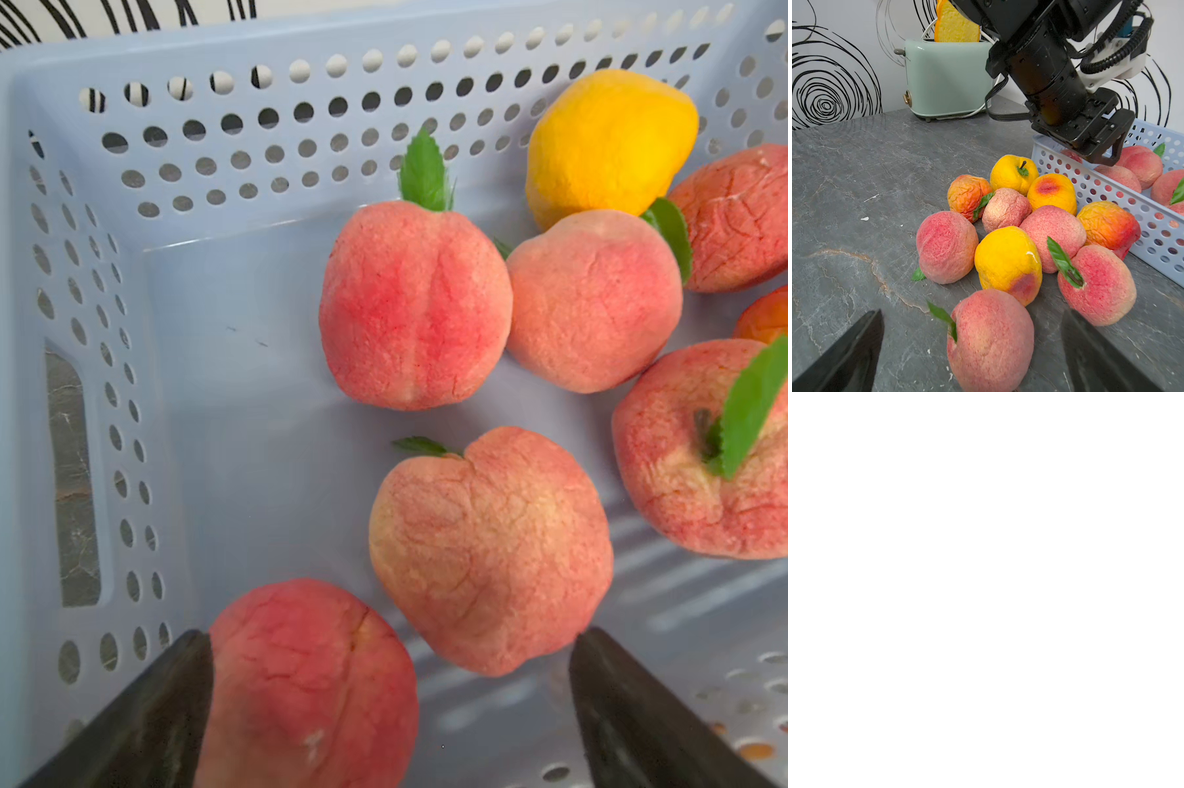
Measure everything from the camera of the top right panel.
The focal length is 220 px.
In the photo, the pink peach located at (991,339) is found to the right of the gripper.
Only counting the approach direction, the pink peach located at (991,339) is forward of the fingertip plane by 33 mm.
